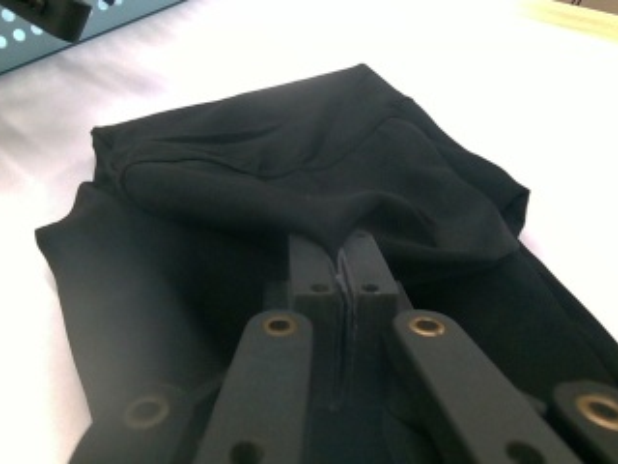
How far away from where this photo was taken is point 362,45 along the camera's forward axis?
0.336 m

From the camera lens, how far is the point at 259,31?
1.179 feet

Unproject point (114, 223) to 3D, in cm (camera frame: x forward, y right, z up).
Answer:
(20.0, -9.5, 0.4)

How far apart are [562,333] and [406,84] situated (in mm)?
198

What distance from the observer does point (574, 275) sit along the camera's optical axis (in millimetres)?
192

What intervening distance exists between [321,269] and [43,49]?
0.368 m

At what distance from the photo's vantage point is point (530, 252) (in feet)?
0.639

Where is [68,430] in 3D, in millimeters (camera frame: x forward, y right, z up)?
(152, -90, -74)

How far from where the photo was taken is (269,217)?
165 mm

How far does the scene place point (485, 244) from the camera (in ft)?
0.622

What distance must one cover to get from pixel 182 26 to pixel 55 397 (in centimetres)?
33.0

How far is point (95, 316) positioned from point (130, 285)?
0.019 m

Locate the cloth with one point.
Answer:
[267,153]

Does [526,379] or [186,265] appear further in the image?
[186,265]

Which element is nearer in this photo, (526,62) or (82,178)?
(82,178)

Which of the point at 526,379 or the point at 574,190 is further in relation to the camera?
the point at 574,190

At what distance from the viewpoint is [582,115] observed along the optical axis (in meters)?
0.267

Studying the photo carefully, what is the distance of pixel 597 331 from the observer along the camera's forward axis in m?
0.167
